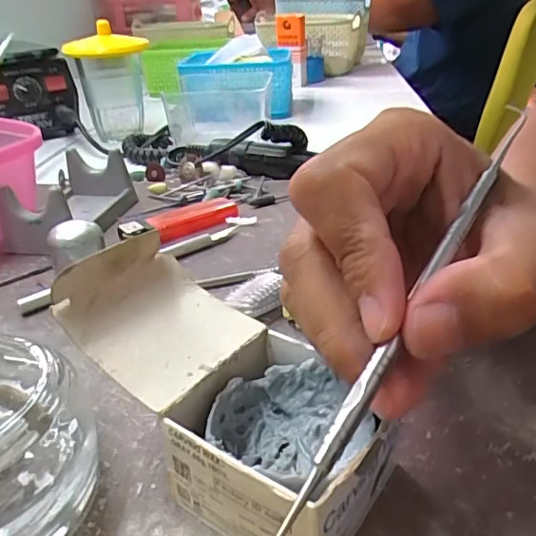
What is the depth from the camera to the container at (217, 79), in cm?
64.7
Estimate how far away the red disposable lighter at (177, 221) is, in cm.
35.1
